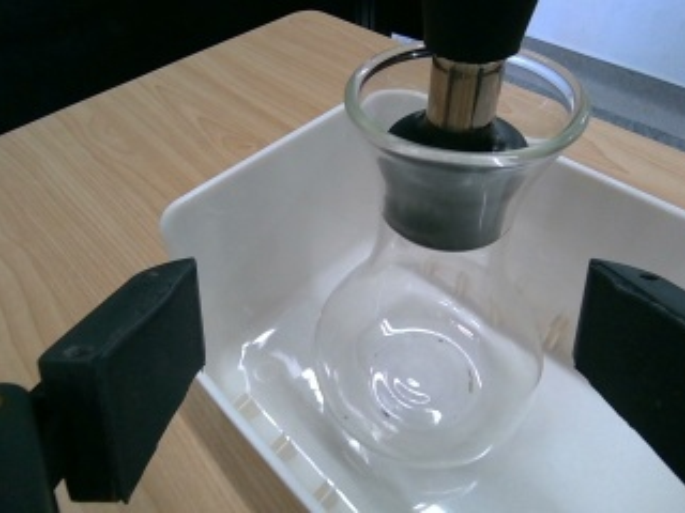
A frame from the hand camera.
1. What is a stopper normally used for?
It is used to plug the opening of a bottle or other vessel.
2. Length of the straight line joining the point at column 277, row 22 and the black stopper at column 452, row 178? Round it. Say it as you would aloud.
forty-seven centimetres
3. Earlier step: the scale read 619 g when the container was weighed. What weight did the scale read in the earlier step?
619 g
4. How far away from the viewer does the black stopper at column 452, row 178 sit? Round it. Say it as you would aloud.
ten centimetres
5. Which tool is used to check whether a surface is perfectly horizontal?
A spirit level
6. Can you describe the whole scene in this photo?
A clear glass vessel with a rounded body and flared rim stands in a white plastic tray on a wood-grain table. A dark stopper with a shiny metal collar and a black top sits in its neck. Two dark gripper fingers reach in from the left and right edges.
7. Please report the distance between the lens and the white plastic tray at column 249, row 187. Round it. Say it as you would aloud.
nineteen centimetres
8. Is the point at column 234, row 317 less than 30 centimetres out from the lens?
yes
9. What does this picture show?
It shows a clear glass vessel with a dark stopper in its neck, standing in a white tray between two dark gripper fingers.
